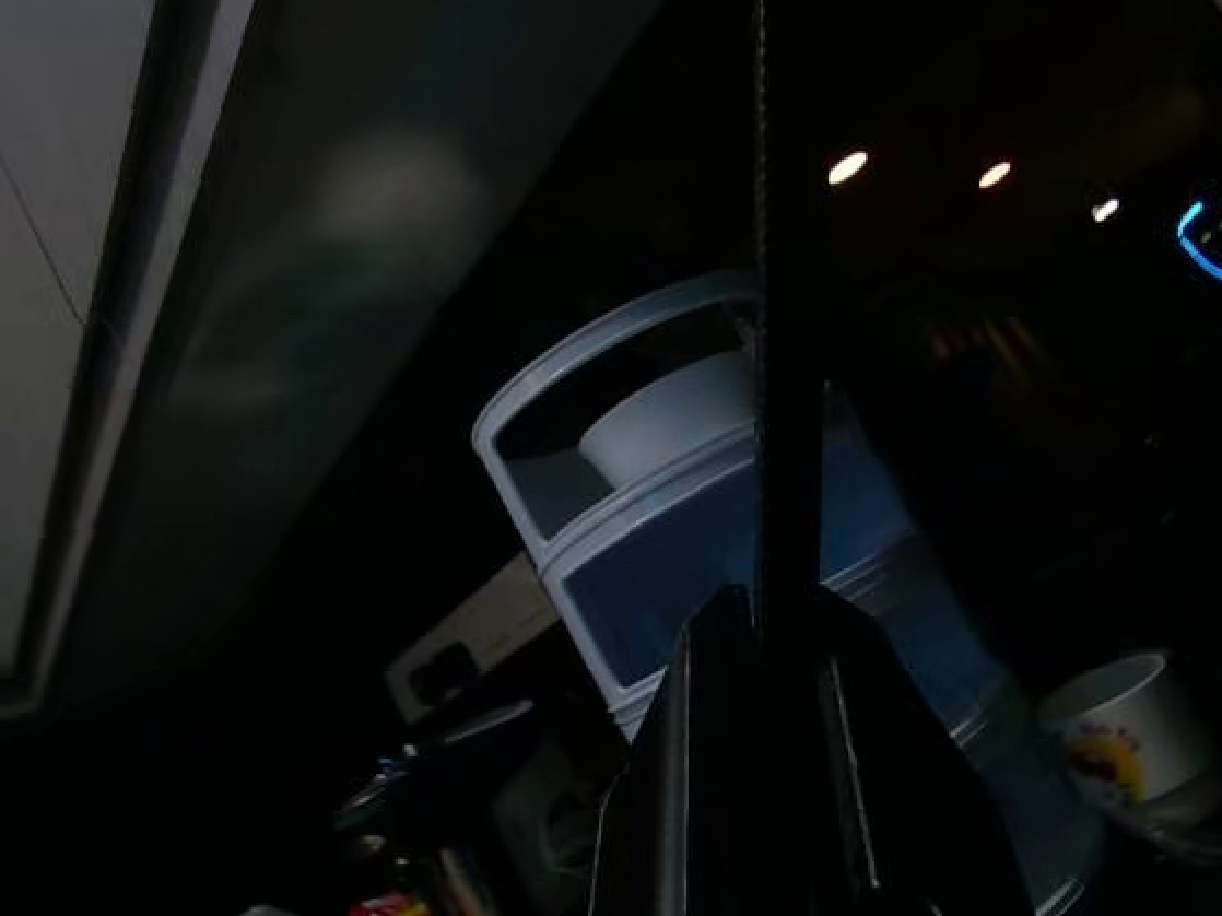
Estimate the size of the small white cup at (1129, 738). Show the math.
Real size ≈ 10.3 cm
Edges: (1093, 669), (1171, 820)
Apparent size = √((1171 - 1093)² + (820 - 669)²) = 170 px
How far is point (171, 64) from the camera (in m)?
0.46
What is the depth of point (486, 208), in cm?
67.8
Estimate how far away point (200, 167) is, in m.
0.49
